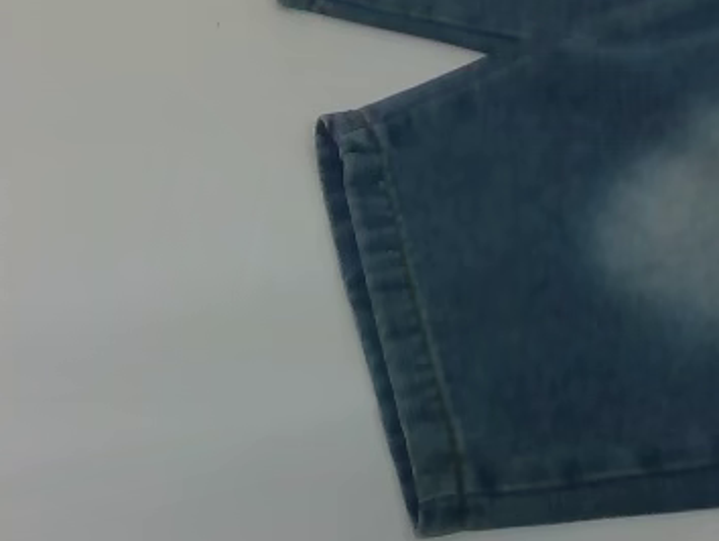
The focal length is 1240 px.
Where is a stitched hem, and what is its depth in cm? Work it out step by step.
Position in the image: (354, 177)
Endpoints: (359, 331), (422, 315)
Size in pixels = √((422 - 359)² + (331 - 315)²) = 65 px
True size ≈ 2.3 cm
Distance = focal length × true size / size in pixels = 1240 × 2.3 / 65 = 43.9 cm
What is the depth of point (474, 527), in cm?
40.5
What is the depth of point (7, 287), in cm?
45.6
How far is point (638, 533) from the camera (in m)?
0.403
